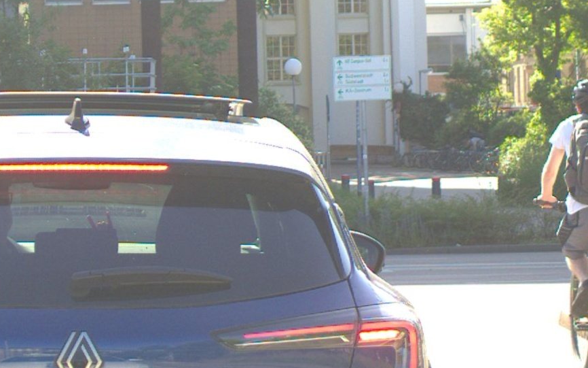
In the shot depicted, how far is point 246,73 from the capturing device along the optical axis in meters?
68.3

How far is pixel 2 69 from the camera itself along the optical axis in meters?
41.8

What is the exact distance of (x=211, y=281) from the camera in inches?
197

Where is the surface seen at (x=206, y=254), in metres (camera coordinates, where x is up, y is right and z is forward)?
(-0.15, -0.19, 5.01)

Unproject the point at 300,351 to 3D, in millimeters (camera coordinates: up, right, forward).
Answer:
(-353, 13, 4961)

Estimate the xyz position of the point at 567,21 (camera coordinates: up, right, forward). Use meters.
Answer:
(5.27, 8.95, 76.79)

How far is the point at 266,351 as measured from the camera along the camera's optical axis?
4.93 m

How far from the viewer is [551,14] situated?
264ft

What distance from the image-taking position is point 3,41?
134 feet

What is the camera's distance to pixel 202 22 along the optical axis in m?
68.4

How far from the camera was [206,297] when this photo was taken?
4.96 metres

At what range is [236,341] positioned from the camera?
195 inches
